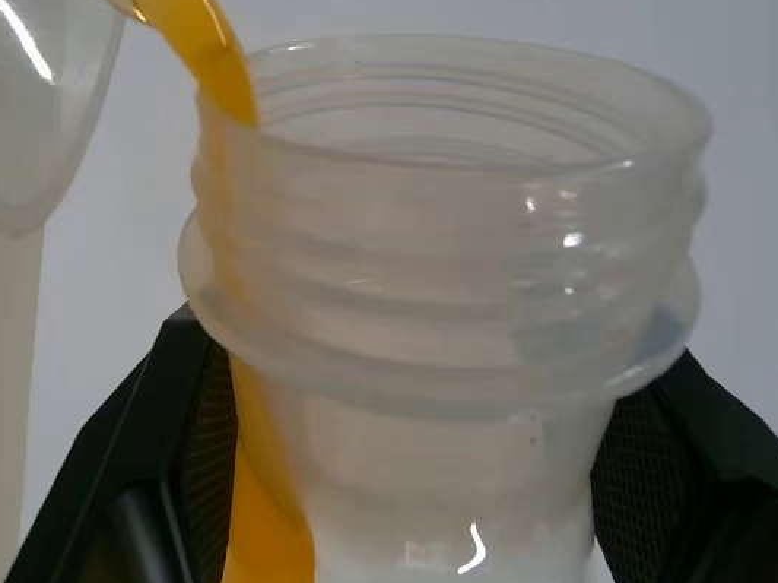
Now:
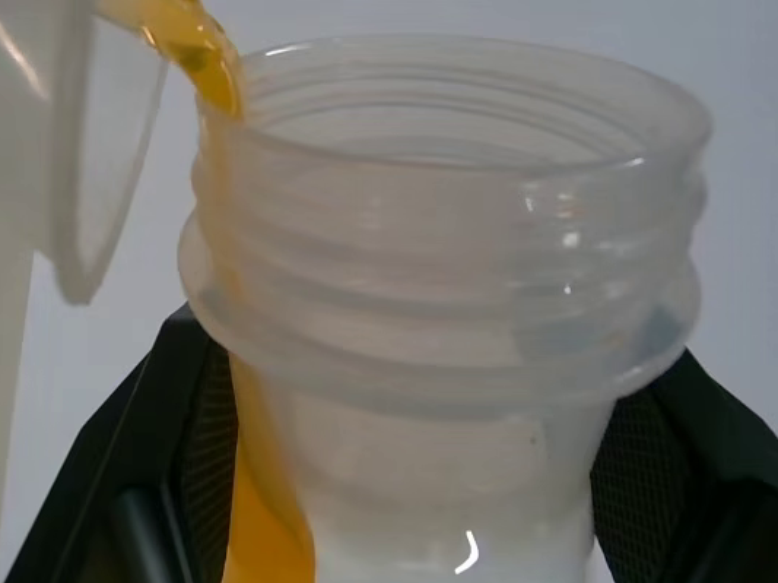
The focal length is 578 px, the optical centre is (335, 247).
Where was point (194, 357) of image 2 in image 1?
on the gripper
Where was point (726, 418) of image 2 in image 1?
on the gripper
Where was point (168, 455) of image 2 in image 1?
on the gripper
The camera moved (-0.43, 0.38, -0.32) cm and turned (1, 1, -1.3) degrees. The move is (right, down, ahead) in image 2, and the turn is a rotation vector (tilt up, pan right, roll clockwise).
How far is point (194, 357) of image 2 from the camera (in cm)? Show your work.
Same point in image 1: it moves with the camera, so can't triangulate
Depth by eye ≈ 6.9 cm
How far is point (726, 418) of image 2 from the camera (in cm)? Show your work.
Same point in image 1: it moves with the camera, so can't triangulate
Depth by eye ≈ 6.6 cm
